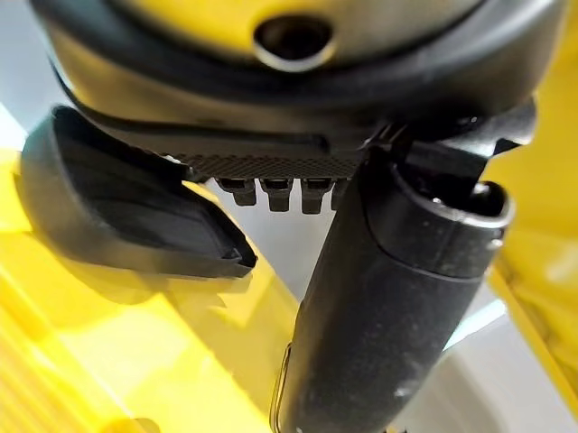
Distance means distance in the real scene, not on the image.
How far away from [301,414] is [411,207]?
6.8cm

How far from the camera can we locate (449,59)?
0.149 ft

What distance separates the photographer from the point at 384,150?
6.0 cm

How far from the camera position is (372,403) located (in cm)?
7.3

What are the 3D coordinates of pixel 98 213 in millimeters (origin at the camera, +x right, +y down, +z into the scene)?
(-141, -10, 191)

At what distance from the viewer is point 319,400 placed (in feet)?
0.25

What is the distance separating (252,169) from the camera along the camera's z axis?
0.269ft

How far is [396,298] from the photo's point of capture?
0.06 meters

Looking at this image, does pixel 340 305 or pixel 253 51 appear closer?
pixel 253 51

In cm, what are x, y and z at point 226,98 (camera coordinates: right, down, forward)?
(-1.4, -2.4, 5.0)

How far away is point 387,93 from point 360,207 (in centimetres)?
2.4

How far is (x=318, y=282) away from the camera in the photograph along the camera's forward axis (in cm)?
7.6

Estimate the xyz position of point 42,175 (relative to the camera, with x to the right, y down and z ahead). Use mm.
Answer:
(-156, -31, 165)

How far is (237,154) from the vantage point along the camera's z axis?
0.07 m

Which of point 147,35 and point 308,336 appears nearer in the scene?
point 147,35

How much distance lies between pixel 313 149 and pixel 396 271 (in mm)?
33

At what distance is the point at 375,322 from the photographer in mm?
66

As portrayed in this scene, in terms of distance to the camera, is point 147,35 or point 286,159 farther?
point 286,159

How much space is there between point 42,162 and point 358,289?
208 millimetres

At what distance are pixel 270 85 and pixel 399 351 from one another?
2.58 inches

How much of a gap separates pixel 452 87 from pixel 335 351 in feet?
0.21
